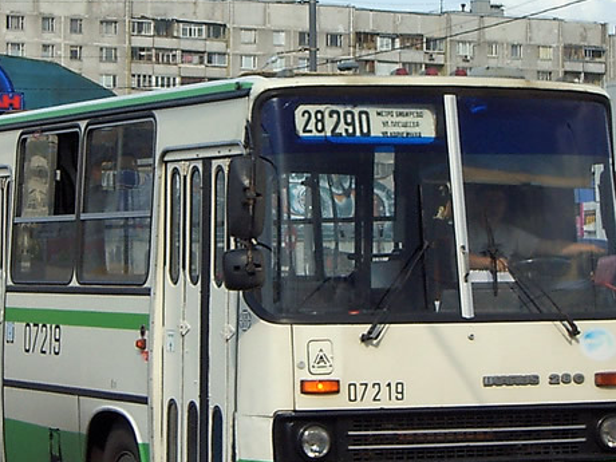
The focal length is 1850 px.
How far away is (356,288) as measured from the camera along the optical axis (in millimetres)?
9489

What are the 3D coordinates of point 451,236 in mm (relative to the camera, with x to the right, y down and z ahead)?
(741, 28, 9656)

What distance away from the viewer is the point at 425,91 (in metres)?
9.83

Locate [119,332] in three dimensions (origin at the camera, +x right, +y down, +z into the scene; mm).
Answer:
(-1088, 589, 10675)

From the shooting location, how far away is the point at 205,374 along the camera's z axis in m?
9.81

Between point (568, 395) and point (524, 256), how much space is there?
761mm

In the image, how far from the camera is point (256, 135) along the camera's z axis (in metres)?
9.60

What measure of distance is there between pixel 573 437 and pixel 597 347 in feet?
1.60

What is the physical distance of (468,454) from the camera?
9527mm

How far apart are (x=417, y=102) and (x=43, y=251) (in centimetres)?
307

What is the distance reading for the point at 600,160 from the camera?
10229 mm

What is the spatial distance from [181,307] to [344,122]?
4.59 ft

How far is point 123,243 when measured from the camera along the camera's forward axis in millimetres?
10747

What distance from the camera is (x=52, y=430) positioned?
37.5 feet

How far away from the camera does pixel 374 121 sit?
31.8 ft

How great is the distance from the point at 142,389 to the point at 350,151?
1.89 meters

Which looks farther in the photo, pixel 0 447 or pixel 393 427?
pixel 0 447

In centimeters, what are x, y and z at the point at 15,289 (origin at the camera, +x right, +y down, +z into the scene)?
(-191, 38, 1201)

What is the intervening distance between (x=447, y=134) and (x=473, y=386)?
52.4 inches

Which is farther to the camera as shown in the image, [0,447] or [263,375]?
[0,447]

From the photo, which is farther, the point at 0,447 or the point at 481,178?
the point at 0,447
